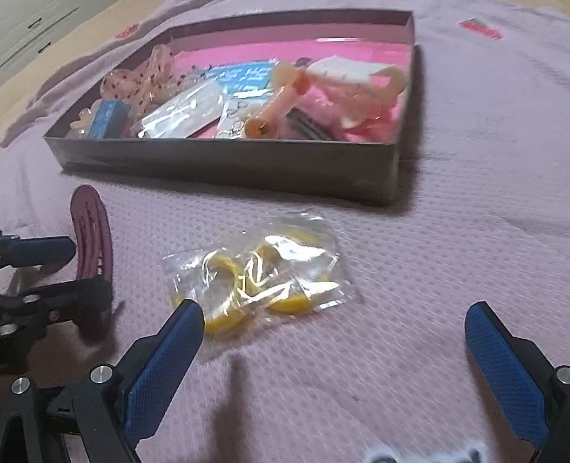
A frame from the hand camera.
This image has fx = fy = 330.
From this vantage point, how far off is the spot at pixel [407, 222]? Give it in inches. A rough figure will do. 6 inches
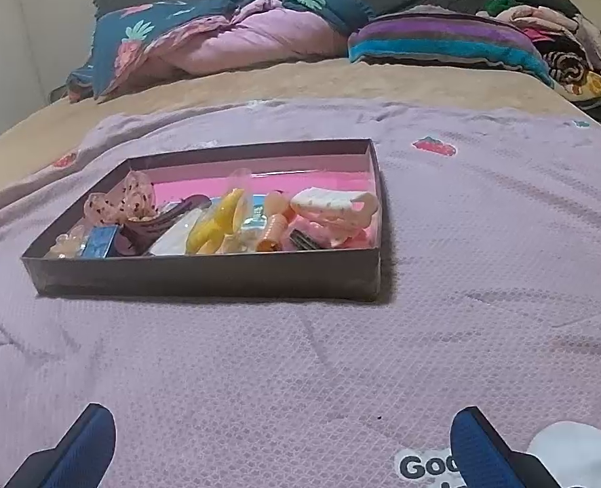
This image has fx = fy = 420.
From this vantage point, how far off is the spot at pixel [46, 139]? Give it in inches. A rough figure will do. 38 inches
